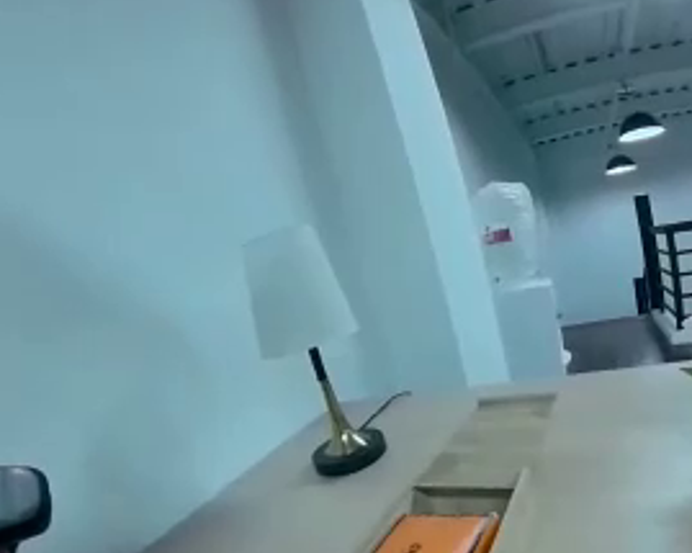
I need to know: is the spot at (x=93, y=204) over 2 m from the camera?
No.
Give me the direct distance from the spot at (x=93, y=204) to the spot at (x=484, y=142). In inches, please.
Approx. 135.3 in.
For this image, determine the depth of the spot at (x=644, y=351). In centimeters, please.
Approx. 244.6 cm.
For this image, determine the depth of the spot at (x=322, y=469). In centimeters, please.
Approx. 57.7 cm.
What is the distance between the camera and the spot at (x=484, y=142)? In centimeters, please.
Approx. 347.1 cm.
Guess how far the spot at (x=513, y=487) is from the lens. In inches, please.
Approx. 10.4 in.
